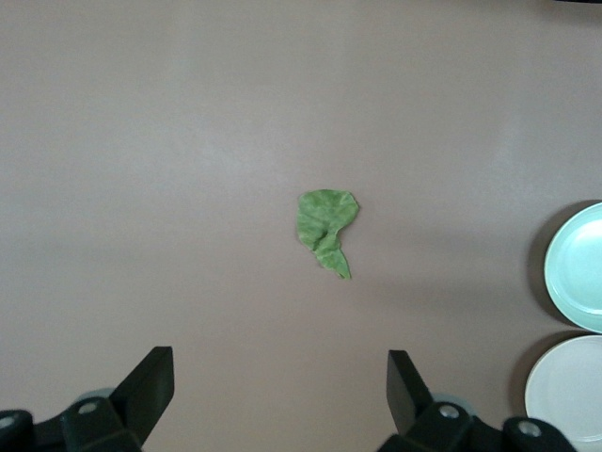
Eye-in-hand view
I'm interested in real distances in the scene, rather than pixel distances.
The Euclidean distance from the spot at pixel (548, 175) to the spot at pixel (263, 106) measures 44.5 cm.
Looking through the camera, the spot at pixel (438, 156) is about 55.2 cm away.
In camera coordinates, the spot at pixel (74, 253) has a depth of 60.9 cm.
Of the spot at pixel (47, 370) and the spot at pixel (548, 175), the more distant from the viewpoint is the spot at pixel (47, 370).
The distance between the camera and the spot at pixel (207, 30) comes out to 56.0 cm.
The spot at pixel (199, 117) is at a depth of 57.2 cm.
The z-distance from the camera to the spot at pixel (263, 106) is 56.4 cm.
